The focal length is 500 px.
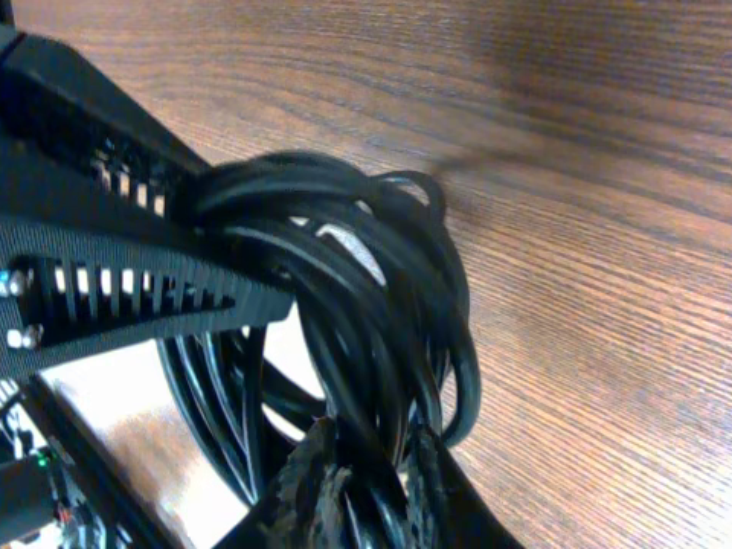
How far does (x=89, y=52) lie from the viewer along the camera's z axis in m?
0.364

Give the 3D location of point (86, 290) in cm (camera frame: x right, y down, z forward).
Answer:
(-6.7, 0.4, 12.0)

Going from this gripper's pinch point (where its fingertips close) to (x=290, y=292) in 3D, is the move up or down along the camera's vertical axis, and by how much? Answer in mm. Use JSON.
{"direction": "up", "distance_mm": 30}

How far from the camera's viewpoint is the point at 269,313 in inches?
5.26

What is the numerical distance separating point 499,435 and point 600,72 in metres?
0.128

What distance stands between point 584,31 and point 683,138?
4.4cm

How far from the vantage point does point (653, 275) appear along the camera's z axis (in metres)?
0.144

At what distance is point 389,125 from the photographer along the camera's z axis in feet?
0.654

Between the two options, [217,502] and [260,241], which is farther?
[217,502]

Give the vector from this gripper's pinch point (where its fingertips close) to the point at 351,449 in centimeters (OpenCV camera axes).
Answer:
(-0.6, 0.6, 2.0)

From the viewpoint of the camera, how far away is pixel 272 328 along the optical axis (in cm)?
26.4

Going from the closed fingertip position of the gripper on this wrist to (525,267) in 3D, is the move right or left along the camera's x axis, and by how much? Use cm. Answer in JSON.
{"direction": "right", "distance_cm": 5.3}

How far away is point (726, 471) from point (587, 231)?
79 mm

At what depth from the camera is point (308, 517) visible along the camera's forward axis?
0.202 ft

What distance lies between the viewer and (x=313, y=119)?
22.6 cm

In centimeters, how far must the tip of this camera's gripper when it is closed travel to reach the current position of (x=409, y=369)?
2.5

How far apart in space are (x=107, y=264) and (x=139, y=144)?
0.033m

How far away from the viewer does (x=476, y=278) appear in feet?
0.597

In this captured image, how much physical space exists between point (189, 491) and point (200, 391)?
24.6 cm

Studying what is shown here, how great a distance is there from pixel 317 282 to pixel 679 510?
13.0 centimetres

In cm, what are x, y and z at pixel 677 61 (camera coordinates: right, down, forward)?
(8.7, -5.9, 13.4)

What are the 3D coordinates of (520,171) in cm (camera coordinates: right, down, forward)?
(5.3, -3.5, 16.6)

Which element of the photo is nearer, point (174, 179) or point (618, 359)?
point (174, 179)

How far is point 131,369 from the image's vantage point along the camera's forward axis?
1.254ft

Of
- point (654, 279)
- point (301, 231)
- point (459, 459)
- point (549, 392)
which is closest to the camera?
point (301, 231)

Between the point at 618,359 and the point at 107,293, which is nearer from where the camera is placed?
the point at 107,293

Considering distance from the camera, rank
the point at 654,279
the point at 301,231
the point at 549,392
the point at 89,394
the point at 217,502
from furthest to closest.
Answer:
the point at 89,394 > the point at 217,502 > the point at 549,392 > the point at 654,279 > the point at 301,231
